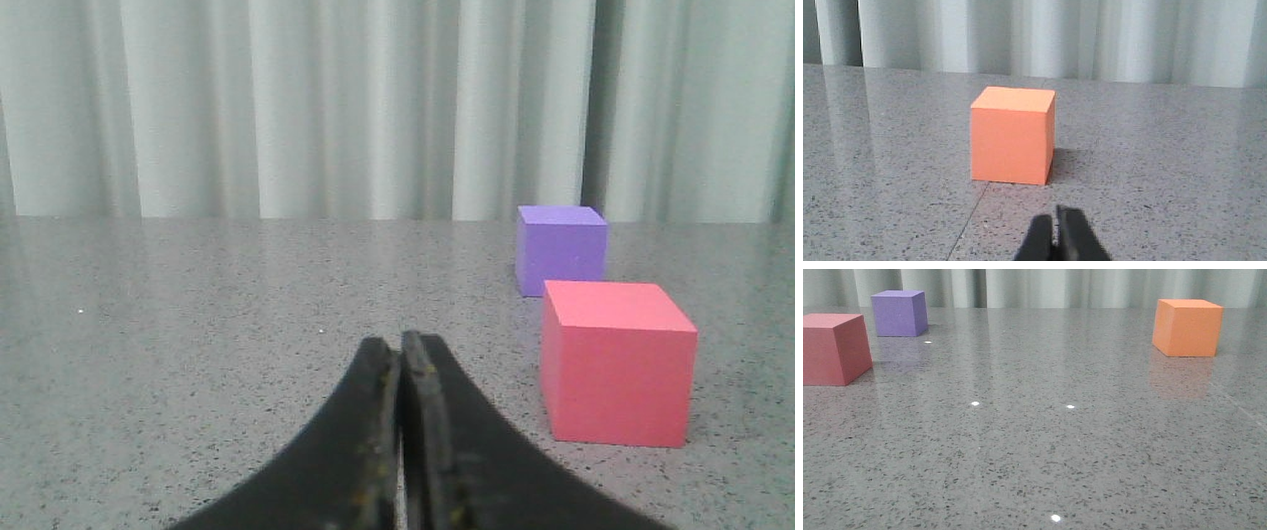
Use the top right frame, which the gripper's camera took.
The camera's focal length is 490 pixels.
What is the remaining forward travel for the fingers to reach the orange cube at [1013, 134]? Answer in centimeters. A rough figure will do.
26 cm

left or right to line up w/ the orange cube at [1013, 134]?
left

